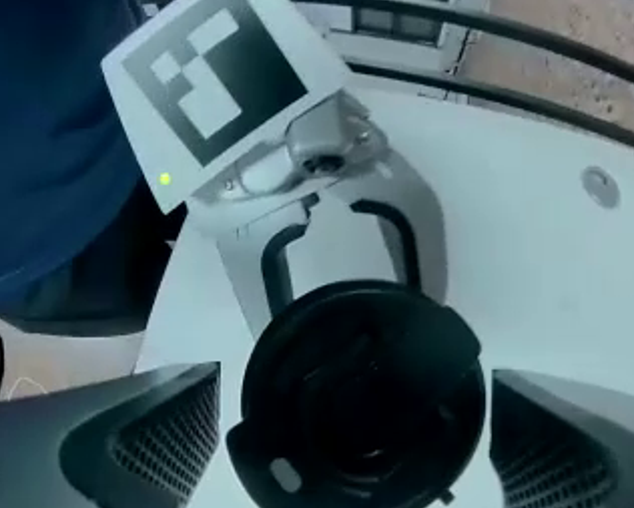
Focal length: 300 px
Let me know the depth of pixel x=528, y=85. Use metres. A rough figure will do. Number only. 1.42
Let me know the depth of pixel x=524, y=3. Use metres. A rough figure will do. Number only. 1.44
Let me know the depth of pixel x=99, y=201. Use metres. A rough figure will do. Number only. 0.27
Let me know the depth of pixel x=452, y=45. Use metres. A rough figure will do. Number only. 2.28
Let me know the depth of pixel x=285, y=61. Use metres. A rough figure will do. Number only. 0.10
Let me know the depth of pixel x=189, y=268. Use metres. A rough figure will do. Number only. 0.32
